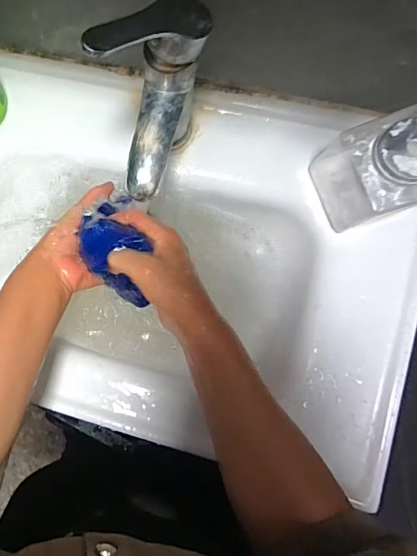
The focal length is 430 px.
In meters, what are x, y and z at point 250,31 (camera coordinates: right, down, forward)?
(0.031, -0.225, 0.401)

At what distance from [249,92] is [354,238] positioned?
0.653 feet

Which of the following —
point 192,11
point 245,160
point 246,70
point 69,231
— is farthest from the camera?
point 245,160

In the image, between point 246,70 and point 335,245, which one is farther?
point 335,245

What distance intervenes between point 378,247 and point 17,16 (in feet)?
1.495

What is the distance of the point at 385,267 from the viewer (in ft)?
1.672

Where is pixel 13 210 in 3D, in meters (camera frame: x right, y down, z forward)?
(-0.247, -0.086, 0.495)

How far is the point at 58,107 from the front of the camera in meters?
0.490

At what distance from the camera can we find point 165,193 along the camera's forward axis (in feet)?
1.640

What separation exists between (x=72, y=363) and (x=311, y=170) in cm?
34.0

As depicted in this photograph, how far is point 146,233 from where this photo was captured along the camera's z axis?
14.94 inches

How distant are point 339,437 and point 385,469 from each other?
46 mm

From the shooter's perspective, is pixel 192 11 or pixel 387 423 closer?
pixel 192 11

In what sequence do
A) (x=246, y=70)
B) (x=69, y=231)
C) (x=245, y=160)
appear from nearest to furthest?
1. (x=69, y=231)
2. (x=246, y=70)
3. (x=245, y=160)

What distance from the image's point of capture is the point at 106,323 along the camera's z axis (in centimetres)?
50.7

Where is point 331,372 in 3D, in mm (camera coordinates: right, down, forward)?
(119, 98, 501)

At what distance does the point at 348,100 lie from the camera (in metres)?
0.478

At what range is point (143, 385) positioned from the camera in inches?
18.97

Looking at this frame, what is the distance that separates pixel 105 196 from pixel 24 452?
111.9cm

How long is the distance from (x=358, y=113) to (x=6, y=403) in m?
0.456

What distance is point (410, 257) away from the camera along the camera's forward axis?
0.506m

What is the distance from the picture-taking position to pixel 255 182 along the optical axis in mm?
517
